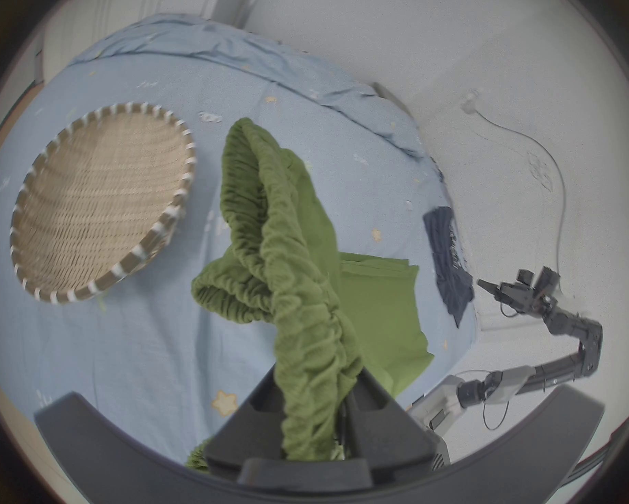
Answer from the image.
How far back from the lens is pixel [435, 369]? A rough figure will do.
396 millimeters or so.
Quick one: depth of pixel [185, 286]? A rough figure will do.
Maybe 191 millimeters.
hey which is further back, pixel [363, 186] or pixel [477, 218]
My answer is pixel [477, 218].
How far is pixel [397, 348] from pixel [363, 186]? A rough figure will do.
Roughly 389 millimeters.
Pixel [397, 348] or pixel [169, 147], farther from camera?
I think pixel [397, 348].
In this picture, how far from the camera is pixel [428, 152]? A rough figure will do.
Roughly 998 millimeters.
